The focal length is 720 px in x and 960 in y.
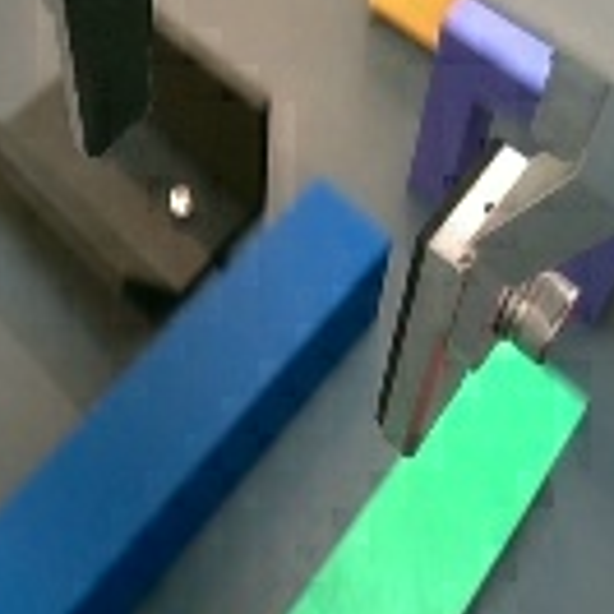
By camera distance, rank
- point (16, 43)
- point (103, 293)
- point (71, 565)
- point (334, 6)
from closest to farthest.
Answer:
point (71, 565), point (103, 293), point (16, 43), point (334, 6)

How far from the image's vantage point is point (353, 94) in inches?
14.94

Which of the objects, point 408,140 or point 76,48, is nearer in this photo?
point 76,48

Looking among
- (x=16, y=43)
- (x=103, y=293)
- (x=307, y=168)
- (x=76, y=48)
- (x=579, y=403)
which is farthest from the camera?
(x=16, y=43)

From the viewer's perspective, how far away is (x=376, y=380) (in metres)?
0.297

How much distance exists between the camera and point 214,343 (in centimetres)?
25.3

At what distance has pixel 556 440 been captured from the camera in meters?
0.247

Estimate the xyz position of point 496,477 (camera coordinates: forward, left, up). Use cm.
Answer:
(23.8, -6.0, -4.2)

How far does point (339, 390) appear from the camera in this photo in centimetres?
29.3

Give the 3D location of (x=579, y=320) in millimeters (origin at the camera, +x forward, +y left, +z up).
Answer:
(320, -113, -5)

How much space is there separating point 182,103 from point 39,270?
0.280 feet

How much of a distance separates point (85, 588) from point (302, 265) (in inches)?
4.70

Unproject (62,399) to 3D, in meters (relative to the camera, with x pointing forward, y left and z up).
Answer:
(0.279, 0.098, -0.028)

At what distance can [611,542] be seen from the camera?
0.272m

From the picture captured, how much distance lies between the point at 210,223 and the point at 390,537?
0.144 metres

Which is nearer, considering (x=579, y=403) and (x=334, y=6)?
(x=579, y=403)

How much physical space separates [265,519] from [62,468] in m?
0.077

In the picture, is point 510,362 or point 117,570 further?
point 510,362

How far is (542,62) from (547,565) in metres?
0.140

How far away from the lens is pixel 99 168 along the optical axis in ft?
1.089

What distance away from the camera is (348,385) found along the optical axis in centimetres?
29.4

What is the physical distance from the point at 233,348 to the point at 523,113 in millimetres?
132

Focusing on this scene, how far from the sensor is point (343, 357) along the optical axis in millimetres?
300
